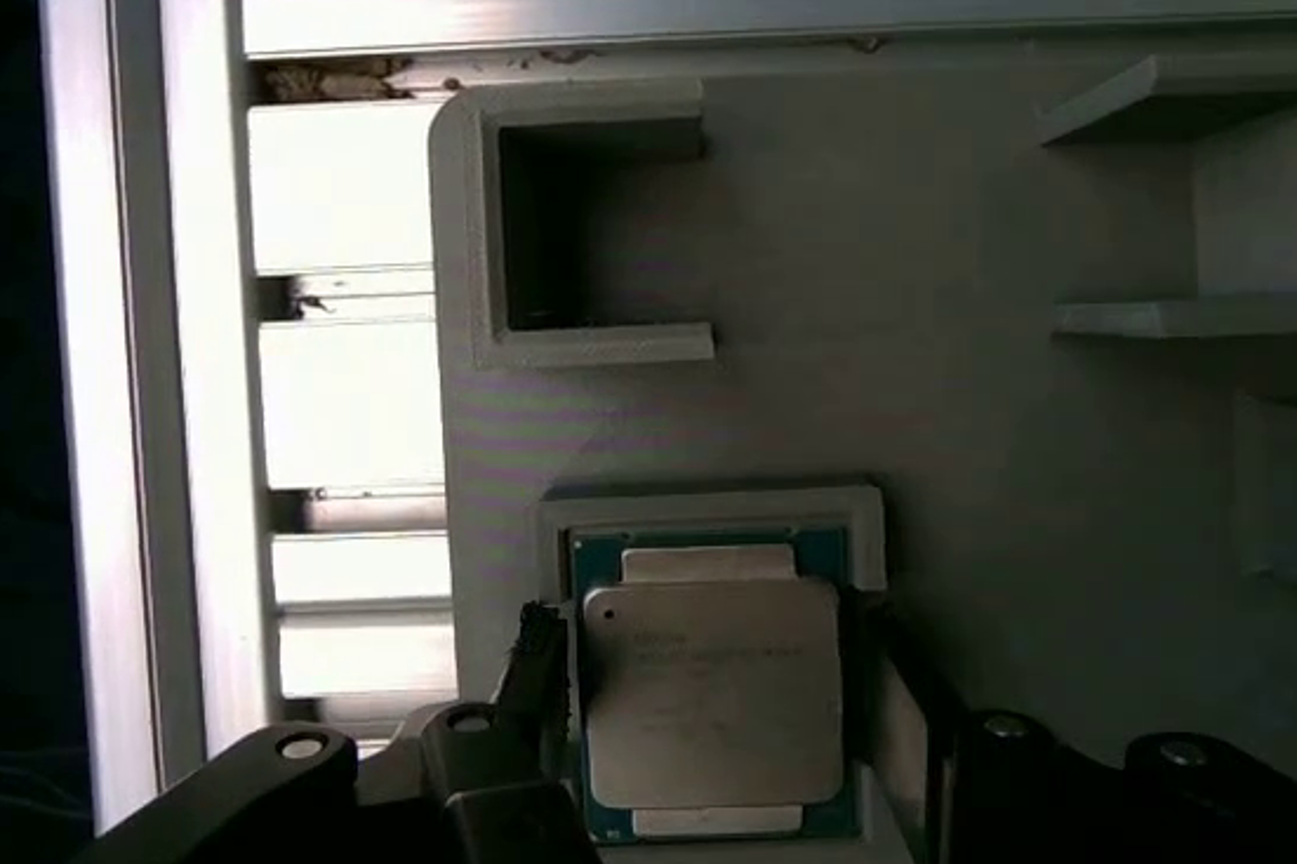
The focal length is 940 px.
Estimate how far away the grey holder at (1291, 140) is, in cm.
12.6
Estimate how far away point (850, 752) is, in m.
0.153
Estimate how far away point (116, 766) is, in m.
0.174
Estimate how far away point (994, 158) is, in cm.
16.3
